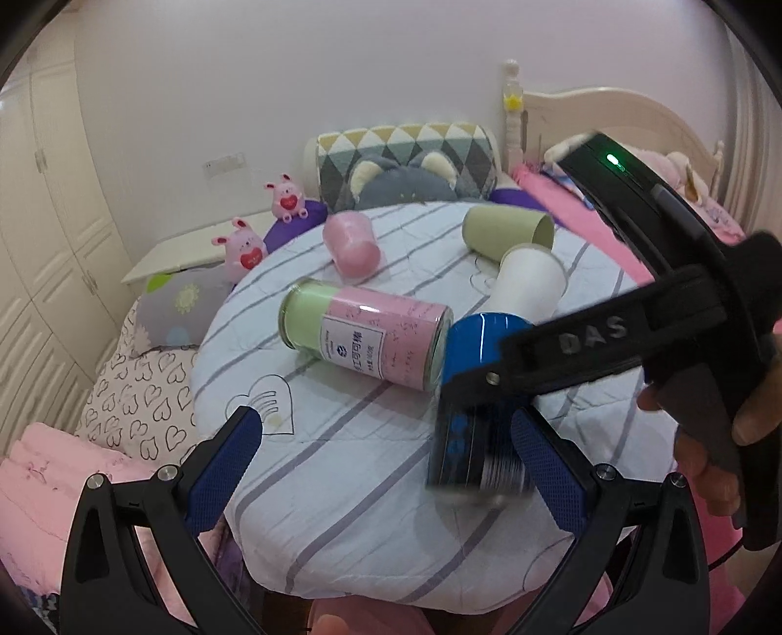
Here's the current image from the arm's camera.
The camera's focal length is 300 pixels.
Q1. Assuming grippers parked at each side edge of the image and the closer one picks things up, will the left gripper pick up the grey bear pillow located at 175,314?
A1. Yes

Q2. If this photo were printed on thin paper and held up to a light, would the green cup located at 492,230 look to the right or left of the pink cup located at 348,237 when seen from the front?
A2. Right

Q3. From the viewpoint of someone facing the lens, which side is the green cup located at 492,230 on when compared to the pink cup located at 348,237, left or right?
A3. Left

